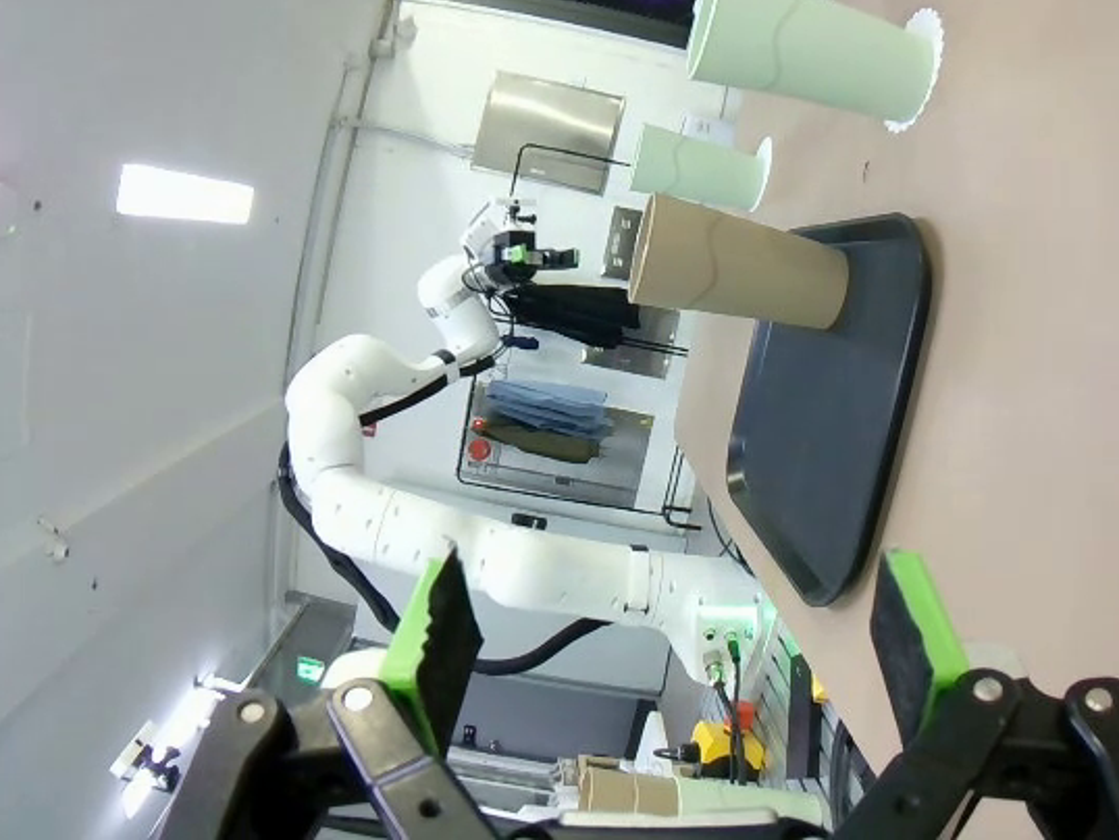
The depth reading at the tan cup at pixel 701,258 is 53.1 cm.
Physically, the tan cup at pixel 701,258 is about 16.1 cm in length.
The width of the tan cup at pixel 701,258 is 7.1 cm.
